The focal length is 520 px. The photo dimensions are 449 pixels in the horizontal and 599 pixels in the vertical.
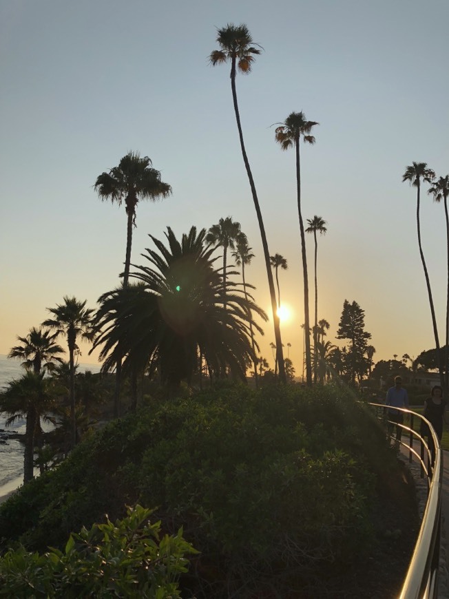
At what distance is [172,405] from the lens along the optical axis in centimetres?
1024

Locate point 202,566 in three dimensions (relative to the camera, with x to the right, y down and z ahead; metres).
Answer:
(-0.25, 3.07, 6.00)

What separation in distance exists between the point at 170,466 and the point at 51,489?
341 cm

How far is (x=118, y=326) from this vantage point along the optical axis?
74.5 feet

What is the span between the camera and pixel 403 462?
10.9 m

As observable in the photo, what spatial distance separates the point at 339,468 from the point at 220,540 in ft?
5.38

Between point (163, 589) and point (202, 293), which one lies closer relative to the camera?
point (163, 589)

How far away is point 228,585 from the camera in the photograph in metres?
5.71

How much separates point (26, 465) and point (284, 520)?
2945cm

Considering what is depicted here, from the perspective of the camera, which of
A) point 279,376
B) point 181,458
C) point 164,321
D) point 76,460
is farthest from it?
point 279,376

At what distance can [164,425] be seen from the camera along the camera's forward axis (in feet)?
29.7

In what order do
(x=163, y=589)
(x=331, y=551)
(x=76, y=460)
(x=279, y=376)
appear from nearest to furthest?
(x=163, y=589), (x=331, y=551), (x=76, y=460), (x=279, y=376)

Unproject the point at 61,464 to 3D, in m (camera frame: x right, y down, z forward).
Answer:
(-3.15, 3.19, 10.12)

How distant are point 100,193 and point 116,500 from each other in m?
31.3

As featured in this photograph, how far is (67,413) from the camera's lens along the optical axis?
40.1 meters

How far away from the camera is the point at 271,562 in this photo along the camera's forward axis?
5.91 meters

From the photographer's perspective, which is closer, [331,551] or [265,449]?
[331,551]

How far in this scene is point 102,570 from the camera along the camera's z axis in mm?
3496

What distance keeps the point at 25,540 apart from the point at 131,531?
200 inches

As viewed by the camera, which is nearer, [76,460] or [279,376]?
[76,460]

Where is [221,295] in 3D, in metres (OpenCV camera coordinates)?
(-0.14, -0.17, 23.72)

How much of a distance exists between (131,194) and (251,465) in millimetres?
30981

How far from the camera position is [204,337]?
2303cm
